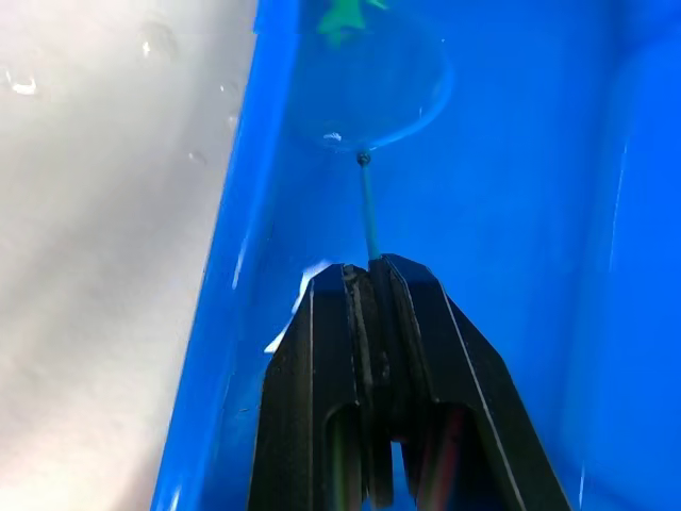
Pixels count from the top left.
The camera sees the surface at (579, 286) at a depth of 174 millimeters.
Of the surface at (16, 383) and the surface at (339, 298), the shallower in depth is the surface at (339, 298).
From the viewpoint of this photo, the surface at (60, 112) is 152 millimeters away.
